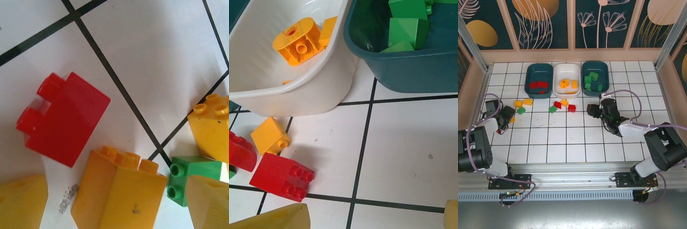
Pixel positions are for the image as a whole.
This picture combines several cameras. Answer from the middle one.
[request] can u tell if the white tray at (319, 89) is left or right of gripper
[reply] left
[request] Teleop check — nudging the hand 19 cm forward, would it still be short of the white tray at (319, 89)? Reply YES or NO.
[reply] NO
